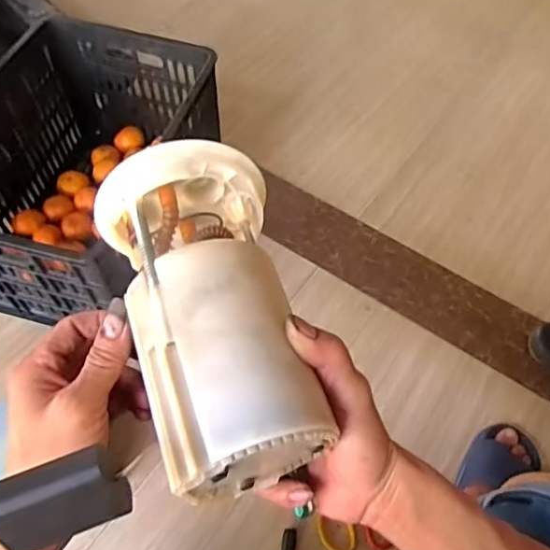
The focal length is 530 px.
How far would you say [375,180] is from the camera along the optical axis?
46.27 inches

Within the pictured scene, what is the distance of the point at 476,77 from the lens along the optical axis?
52.75 inches

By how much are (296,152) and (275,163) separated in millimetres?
62

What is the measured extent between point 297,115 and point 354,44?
33.5 centimetres

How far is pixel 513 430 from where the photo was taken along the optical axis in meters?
0.838

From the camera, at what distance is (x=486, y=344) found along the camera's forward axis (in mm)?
959

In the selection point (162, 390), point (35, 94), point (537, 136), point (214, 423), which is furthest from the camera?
point (537, 136)

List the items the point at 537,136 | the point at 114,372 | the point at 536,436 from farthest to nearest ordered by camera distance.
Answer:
the point at 537,136
the point at 536,436
the point at 114,372

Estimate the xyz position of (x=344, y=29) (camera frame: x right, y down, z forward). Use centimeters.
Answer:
(19.3, -67.3, 147.2)

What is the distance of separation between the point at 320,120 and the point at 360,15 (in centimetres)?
47.1

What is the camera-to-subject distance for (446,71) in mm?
1360

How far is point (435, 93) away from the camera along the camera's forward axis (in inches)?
52.01

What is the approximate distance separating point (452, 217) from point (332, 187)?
0.867ft

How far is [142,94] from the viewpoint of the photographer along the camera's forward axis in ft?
3.577

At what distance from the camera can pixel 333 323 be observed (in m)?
0.972

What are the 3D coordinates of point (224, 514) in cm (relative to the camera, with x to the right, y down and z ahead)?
(-7.3, 35.4, 78.7)

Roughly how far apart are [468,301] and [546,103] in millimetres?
643

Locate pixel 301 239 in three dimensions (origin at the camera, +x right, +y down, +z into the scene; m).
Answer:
(0.055, -0.071, 1.079)

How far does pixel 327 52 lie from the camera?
4.646ft

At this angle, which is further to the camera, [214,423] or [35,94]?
[35,94]

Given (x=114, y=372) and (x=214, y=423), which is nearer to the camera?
(x=214, y=423)

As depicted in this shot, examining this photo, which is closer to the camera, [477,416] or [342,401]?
[342,401]

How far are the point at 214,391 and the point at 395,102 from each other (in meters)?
1.193
